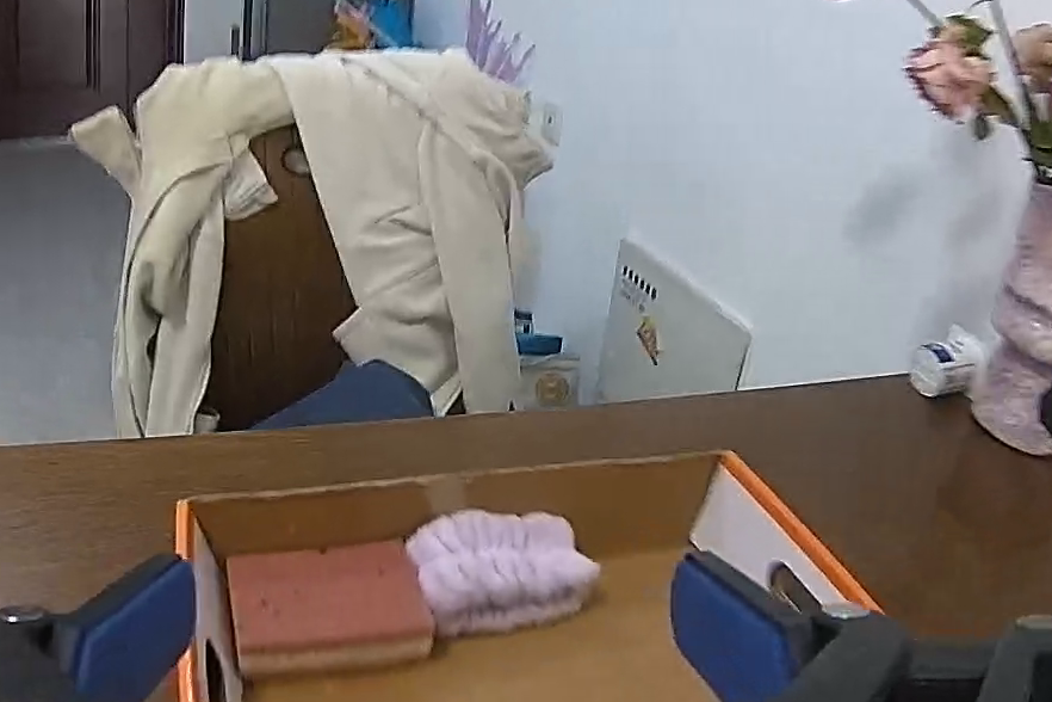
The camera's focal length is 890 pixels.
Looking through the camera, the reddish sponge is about 0.435 m away.
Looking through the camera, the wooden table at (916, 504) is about 0.607 m away.
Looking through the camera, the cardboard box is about 0.467 m away.
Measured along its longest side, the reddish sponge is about 0.101 m.
